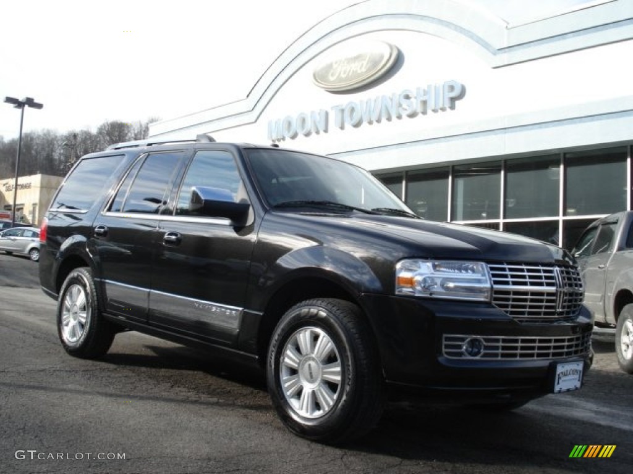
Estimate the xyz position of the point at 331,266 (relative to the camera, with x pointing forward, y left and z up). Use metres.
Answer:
(3.77, -0.08, -0.17)

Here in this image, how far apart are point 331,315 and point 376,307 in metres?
0.30

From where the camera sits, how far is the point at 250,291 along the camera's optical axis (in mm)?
4250

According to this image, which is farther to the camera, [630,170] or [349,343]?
[630,170]

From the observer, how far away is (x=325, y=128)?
64.0ft

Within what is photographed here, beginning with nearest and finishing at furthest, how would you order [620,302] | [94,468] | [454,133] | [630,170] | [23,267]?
[94,468] < [620,302] < [630,170] < [454,133] < [23,267]

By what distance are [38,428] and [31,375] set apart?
4.82ft

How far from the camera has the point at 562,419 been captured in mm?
4785

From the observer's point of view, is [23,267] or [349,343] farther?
[23,267]

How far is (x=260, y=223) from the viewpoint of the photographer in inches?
171

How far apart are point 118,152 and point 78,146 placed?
243 ft

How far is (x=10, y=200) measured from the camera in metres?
79.4

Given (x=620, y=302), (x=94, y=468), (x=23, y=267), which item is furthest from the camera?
(x=23, y=267)

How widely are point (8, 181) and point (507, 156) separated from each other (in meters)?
76.2

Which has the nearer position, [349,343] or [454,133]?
[349,343]

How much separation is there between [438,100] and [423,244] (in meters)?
13.5

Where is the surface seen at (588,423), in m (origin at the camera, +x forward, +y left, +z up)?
(4.72, -1.97, -1.35)

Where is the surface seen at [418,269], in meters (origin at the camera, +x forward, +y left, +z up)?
(3.49, -0.54, -0.17)

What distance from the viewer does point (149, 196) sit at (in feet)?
17.8

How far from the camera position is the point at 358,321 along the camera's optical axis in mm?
3625

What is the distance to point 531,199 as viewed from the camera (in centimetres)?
1530

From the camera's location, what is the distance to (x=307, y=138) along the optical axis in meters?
20.2

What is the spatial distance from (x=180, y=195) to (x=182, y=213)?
0.19 m
